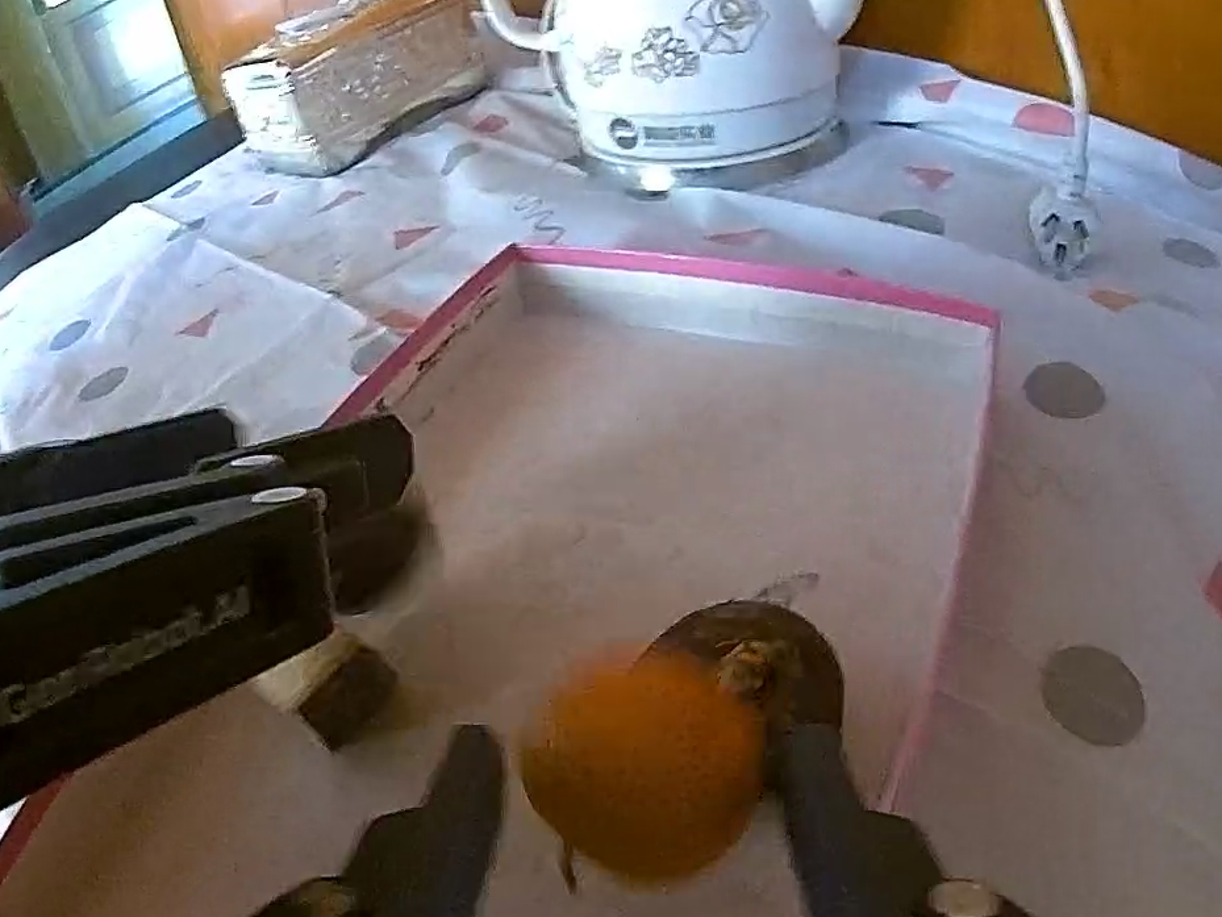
1. At what distance from the camera does the orange located at (639, 765) appear? (in inches)
4
